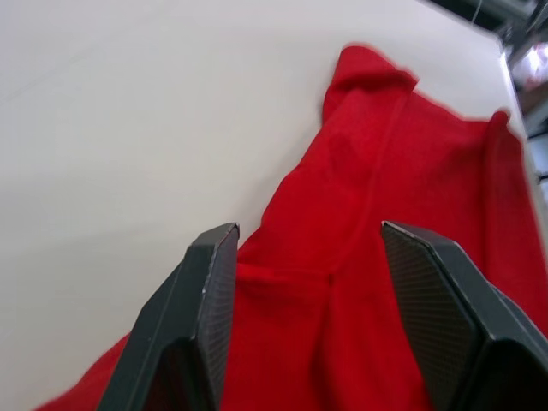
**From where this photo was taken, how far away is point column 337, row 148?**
23.4 centimeters

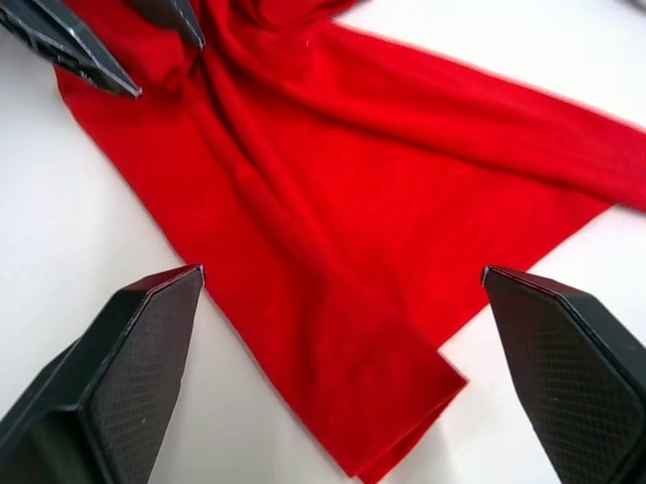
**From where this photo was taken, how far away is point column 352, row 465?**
10.7 centimeters

